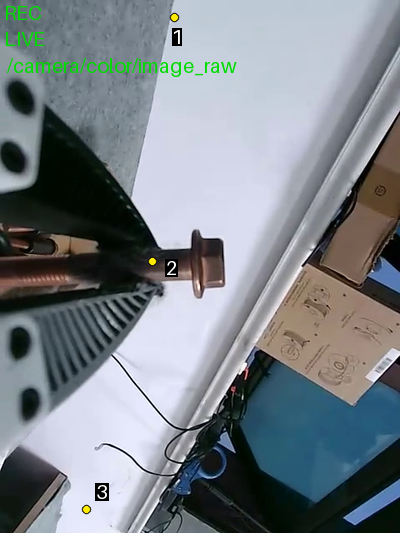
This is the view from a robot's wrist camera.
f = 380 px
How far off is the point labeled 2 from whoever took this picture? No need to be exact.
0.13 m
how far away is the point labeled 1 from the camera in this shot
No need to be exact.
0.43 m
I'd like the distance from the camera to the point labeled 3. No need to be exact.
1.08 m
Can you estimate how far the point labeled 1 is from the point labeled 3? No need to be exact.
1.21 m
